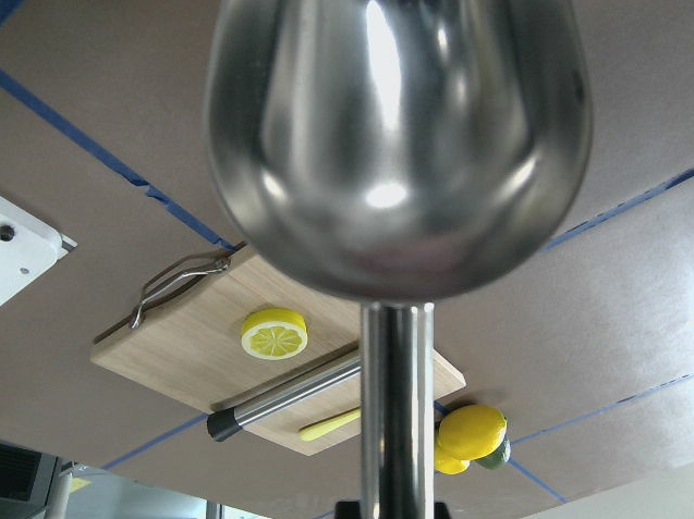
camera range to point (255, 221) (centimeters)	9.3
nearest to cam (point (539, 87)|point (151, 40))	point (539, 87)
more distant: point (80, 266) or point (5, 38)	point (80, 266)
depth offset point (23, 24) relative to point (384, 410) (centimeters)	16.9
